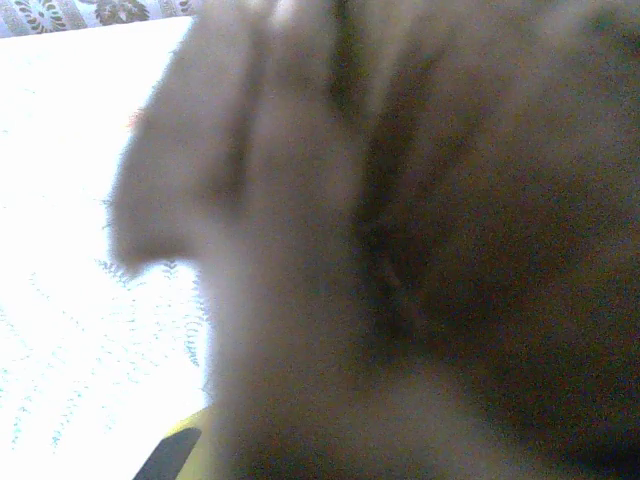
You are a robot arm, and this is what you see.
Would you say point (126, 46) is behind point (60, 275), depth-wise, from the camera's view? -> Yes
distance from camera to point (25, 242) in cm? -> Somewhere near 22.6 centimetres.
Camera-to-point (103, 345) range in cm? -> Roughly 19.0 centimetres.
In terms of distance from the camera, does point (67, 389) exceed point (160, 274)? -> No
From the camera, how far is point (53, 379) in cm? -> 18.2 centimetres.
